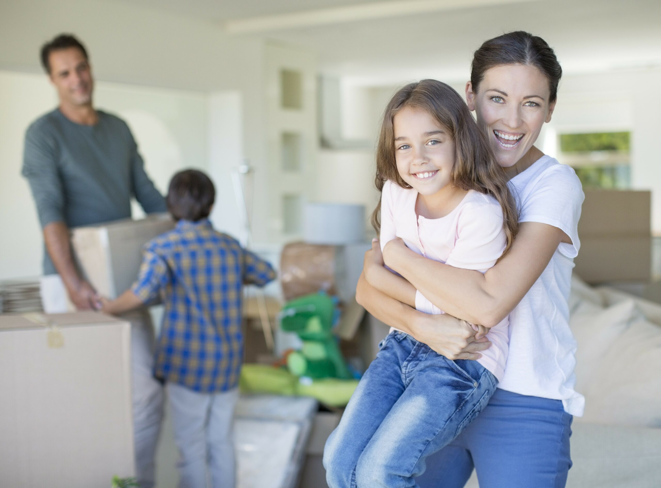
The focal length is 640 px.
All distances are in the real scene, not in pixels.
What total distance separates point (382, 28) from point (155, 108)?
2.14 m

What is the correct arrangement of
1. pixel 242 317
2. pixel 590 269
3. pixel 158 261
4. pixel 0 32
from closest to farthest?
pixel 158 261
pixel 242 317
pixel 590 269
pixel 0 32

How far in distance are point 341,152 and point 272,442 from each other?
21.8 feet

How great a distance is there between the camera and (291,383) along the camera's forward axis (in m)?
2.68

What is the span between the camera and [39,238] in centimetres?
489

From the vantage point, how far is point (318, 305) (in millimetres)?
2738

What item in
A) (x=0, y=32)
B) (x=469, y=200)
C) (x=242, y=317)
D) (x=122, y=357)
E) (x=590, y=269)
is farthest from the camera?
(x=0, y=32)

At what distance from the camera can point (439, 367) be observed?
3.30 feet

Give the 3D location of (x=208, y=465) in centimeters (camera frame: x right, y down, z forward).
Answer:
(-46, 83, 240)

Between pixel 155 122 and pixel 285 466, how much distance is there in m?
4.01

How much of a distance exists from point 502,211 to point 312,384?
1.78 meters

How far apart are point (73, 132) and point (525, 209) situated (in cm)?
174

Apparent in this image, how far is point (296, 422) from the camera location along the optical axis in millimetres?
2461

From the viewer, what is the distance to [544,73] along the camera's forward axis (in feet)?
3.42

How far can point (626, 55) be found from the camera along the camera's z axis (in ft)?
24.5

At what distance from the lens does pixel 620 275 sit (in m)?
3.46

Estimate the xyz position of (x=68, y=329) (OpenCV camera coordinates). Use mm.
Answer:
(-592, 193, 1449)

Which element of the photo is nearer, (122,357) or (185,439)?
(122,357)

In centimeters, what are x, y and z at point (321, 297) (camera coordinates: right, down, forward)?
(-4, 23, 277)

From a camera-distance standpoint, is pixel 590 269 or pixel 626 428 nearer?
pixel 626 428

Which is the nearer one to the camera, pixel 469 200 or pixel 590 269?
pixel 469 200

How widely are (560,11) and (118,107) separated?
3714 millimetres

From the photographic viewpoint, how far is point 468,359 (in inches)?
39.5
